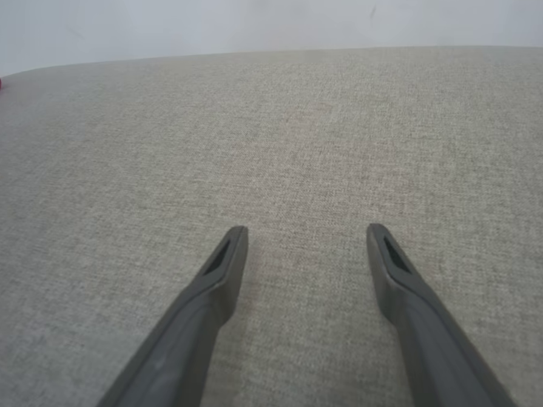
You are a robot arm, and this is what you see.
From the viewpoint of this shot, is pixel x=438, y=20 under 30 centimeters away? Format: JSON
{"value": false}
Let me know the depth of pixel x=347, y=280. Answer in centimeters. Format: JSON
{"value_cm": 9}
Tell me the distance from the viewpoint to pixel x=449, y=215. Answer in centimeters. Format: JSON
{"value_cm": 10}
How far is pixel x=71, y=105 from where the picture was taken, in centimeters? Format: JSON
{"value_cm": 26}
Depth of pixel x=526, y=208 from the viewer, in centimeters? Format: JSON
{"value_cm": 10}
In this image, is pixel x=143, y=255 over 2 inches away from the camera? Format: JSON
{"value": true}
